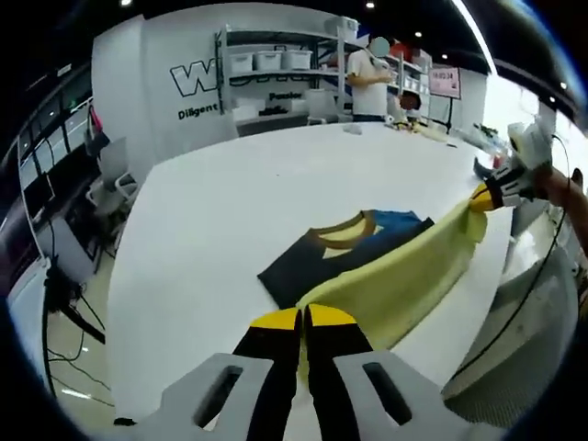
**Along the viewing direction, how far away is the person at [367, 77]?**
120.2 centimetres

**Which has the larger distance to the camera, the white table at [211, 211] or the olive neckband at [338, 230]?**
the white table

**Need depth of pixel [205, 220] from the camera.**
39.3 centimetres

